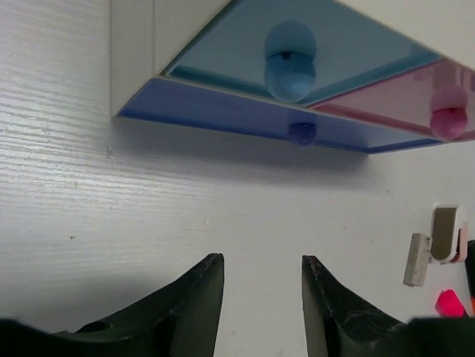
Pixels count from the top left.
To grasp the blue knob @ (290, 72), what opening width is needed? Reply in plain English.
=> I'd estimate 1.8 centimetres.
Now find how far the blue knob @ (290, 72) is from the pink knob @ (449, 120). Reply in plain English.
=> About 11.0 centimetres, straight-line.
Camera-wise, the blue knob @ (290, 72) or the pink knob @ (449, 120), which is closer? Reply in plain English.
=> The blue knob, it seems.
